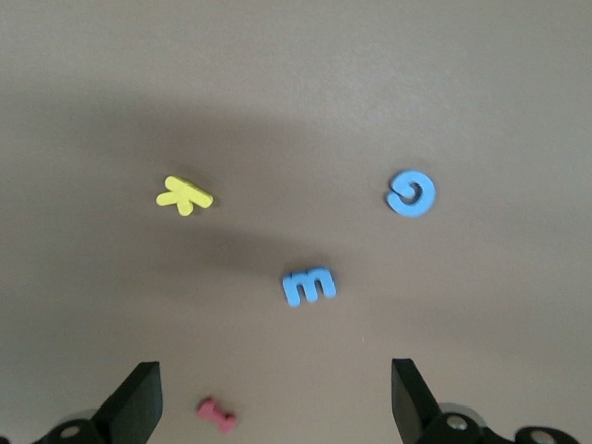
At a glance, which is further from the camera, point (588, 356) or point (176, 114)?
point (588, 356)

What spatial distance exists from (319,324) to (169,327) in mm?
117

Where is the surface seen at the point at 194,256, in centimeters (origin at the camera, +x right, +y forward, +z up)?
(-7.5, 28.9, -2.6)

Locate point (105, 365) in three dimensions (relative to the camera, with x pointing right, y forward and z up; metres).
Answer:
(-0.152, 0.312, -0.115)

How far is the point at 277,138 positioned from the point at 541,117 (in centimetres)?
18.2

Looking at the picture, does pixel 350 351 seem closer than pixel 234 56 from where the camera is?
No

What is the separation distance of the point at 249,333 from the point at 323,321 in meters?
0.059

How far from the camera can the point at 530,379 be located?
0.321 m

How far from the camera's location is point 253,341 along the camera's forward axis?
0.308 metres

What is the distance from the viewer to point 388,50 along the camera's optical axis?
0.254m

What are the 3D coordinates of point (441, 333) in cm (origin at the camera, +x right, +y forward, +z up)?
(11.6, 30.8, -8.8)

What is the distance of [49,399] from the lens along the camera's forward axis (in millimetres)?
320

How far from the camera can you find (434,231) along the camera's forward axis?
28.6 cm

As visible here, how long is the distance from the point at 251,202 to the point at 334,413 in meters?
0.192

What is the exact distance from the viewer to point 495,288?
298 mm

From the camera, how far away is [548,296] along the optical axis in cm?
30.1

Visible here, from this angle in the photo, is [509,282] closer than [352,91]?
No

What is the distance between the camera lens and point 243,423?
1.078 feet

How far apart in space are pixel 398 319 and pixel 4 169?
0.305 metres

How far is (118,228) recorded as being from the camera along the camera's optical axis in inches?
11.15

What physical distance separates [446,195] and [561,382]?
0.197m
